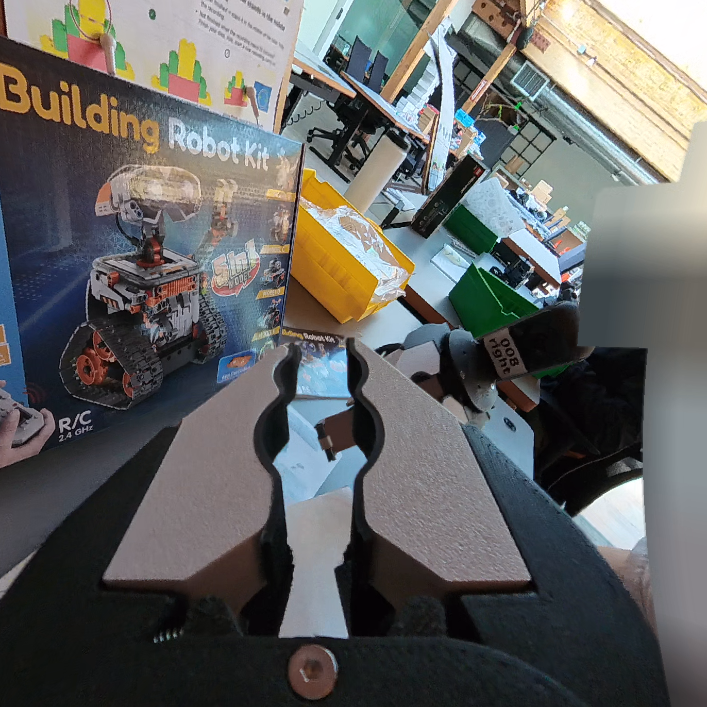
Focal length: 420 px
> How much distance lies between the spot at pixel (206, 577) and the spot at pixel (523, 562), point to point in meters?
Estimated: 0.050 m.
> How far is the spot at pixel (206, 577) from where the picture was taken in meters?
Around 0.061 m.
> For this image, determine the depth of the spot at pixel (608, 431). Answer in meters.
About 1.169 m from the camera.
